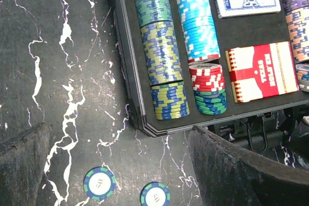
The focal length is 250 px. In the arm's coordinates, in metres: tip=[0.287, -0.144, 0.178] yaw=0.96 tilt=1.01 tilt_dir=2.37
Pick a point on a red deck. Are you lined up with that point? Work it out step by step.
Red deck: pixel (261, 70)
Where the gripper would land if lowered vertically: (88, 129)
Gap right in the image: about 0.203 m
Gap up in the image: about 0.070 m
Image right, in the arm's axes = (cos(yaw), sin(yaw)) = (cos(0.96), sin(0.96)) = (0.574, 0.819)
Image up, in the arm's axes = (-sin(yaw), cos(yaw)) = (-0.819, 0.574)
Move = gap right * image right + gap up * image up = 0.203 * (0.574, 0.819) + 0.070 * (-0.819, 0.574) = (0.059, 0.206) m
New position = tip + move = (0.287, -0.144) + (0.059, 0.206) = (0.346, 0.062) m
Length of the move = sqrt(0.059^2 + 0.206^2) = 0.214 m
Lined up (within 0.02 m)? 0.214 >= 0.02, so no
